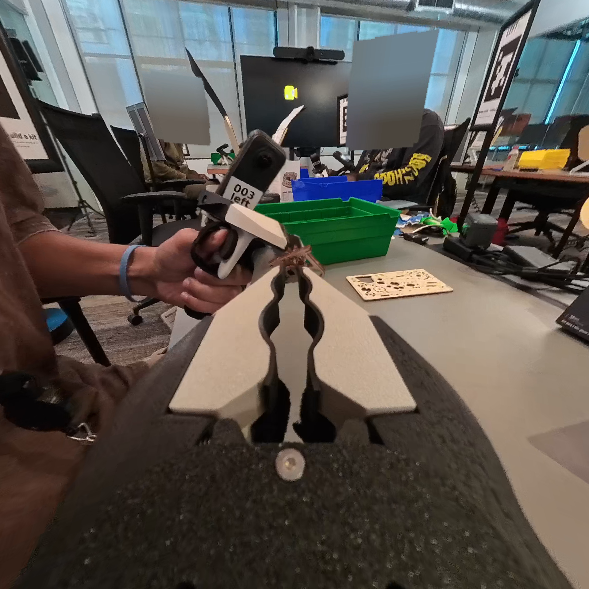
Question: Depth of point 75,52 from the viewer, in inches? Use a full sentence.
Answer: In this image, the depth of point 75,52 is roughly 135.7 inches.

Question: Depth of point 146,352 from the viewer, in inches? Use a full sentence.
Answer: In this image, the depth of point 146,352 is roughly 49.5 inches.

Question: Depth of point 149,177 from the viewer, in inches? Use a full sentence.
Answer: In this image, the depth of point 149,177 is roughly 80.9 inches.

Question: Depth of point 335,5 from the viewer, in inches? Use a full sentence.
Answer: In this image, the depth of point 335,5 is roughly 139.7 inches.

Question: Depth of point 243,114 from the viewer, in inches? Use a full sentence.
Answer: In this image, the depth of point 243,114 is roughly 170.9 inches.

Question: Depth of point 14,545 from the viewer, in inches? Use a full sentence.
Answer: In this image, the depth of point 14,545 is roughly 6.2 inches.

